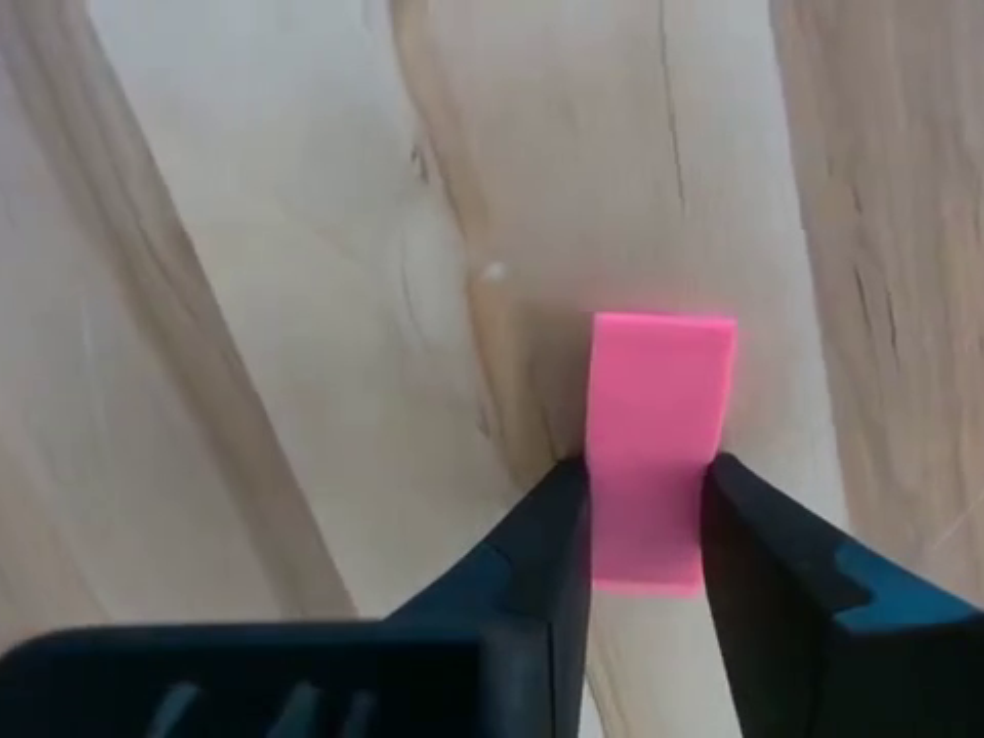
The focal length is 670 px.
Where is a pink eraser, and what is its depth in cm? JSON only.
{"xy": [663, 355], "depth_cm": 9.4}
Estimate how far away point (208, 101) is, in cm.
8.7
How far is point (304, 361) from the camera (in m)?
0.099
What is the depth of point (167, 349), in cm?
9.8
